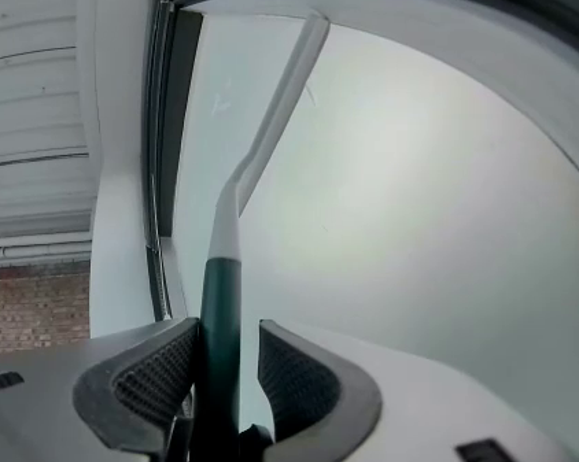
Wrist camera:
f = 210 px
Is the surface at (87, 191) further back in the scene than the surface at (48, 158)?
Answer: yep
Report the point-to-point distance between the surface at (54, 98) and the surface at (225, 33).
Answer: Straight-line distance, the surface at (54, 98) to the surface at (225, 33): 145.0 cm.
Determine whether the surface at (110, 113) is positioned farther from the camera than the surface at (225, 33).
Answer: yep
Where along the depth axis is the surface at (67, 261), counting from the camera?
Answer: The surface at (67, 261) sits 118.9 cm from the camera.
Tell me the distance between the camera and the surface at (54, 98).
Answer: Measured from the camera, the surface at (54, 98) is 58.7 cm away.
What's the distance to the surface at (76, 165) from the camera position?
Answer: Along the camera's viewing axis, the surface at (76, 165) is 98.9 cm out.
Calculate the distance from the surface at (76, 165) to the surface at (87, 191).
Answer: The surface at (76, 165) and the surface at (87, 191) sit about 28.3 cm from each other.
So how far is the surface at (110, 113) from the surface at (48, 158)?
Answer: The surface at (48, 158) lies at a distance from the surface at (110, 113) of about 77.9 cm.
